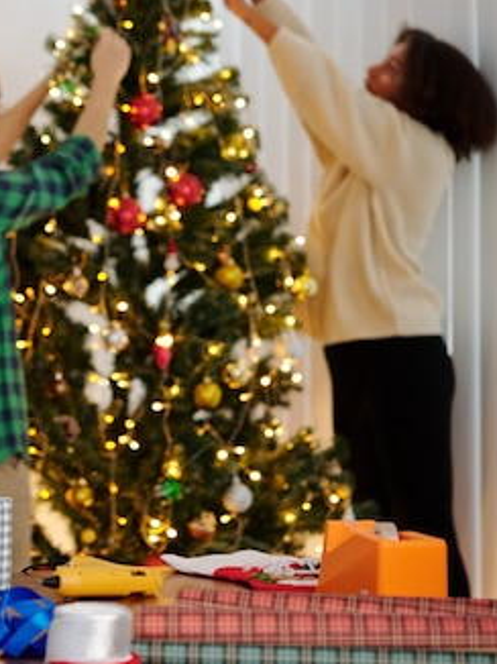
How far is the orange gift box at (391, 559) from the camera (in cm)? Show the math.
Edges: (321, 556), (447, 561)
True size ≈ 12.4 cm
Apparent size = sqrt((447 - 321)^2 + (561 - 556)^2) = 126 px
Focal length ≈ 1710 px
Distance = focal length * true size / apparent size = 1710 * 12.4 / 126 = 168.3 cm
